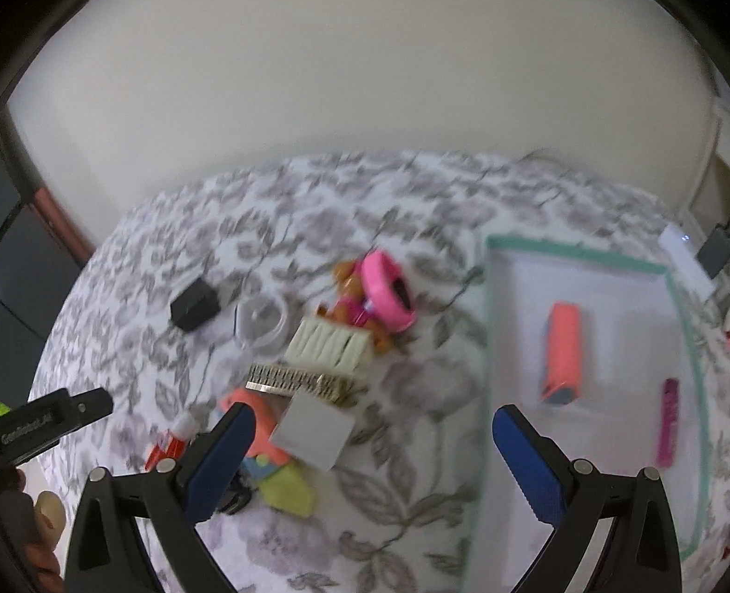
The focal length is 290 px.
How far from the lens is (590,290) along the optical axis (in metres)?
0.208

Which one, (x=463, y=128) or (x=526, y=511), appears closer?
(x=526, y=511)

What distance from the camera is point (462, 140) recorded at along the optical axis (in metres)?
0.390

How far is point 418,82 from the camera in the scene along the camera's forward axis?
0.332 meters

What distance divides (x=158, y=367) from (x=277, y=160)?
395 mm

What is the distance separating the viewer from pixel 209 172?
1.734ft

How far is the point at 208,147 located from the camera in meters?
0.479

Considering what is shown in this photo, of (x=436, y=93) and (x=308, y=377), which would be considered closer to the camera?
(x=308, y=377)

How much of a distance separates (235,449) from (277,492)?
4.19 inches

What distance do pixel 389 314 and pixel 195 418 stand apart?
193mm

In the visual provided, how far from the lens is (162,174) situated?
0.547 m

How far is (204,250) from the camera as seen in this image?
0.347 meters

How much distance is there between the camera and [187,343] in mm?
256

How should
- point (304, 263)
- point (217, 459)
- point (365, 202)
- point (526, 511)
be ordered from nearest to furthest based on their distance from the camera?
point (217, 459), point (526, 511), point (304, 263), point (365, 202)

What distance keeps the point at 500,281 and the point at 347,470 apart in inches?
7.72

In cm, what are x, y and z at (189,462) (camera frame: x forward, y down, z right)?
(6.1, 4.7, -5.2)

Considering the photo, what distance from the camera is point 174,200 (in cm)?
49.4

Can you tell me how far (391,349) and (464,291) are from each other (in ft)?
0.270

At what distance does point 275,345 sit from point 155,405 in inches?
6.16

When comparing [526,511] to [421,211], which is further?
[421,211]

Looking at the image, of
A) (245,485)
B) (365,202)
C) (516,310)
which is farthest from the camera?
(365,202)

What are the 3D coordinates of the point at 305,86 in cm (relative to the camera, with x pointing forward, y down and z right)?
(36.4, -34.3, -9.6)

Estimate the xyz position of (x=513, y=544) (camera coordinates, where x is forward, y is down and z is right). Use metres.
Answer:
(0.112, 0.157, 0.096)
